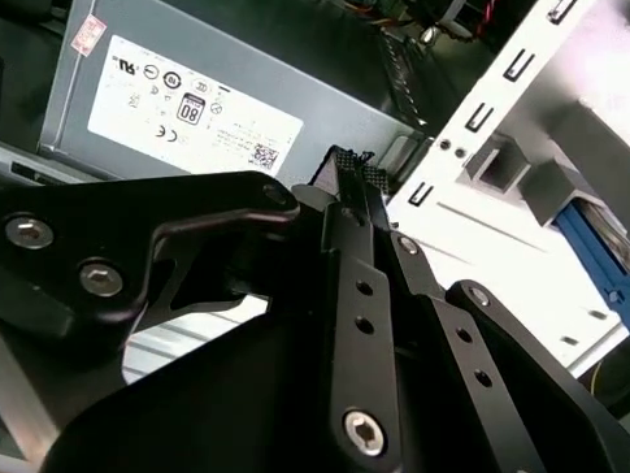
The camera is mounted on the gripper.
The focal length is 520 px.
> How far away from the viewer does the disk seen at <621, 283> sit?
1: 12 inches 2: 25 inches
1
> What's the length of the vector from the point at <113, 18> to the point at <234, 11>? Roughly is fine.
2 inches
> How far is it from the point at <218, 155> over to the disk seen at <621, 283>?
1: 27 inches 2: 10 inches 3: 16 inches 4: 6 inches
2
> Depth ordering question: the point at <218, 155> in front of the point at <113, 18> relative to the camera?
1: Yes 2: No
2
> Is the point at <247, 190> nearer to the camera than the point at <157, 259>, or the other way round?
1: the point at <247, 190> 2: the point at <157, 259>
2
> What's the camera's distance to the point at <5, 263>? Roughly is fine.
3 inches
